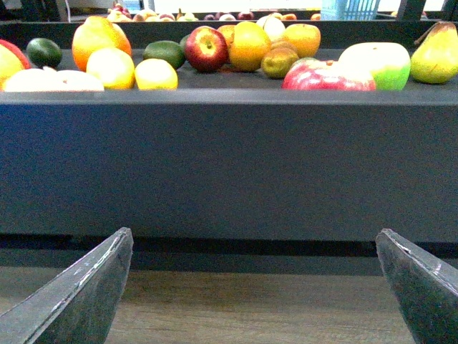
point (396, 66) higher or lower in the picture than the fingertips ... higher
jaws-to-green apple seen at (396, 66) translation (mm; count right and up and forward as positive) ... [+217, +6, +329]
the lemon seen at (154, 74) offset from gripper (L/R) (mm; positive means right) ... -121
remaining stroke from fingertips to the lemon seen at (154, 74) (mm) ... 369
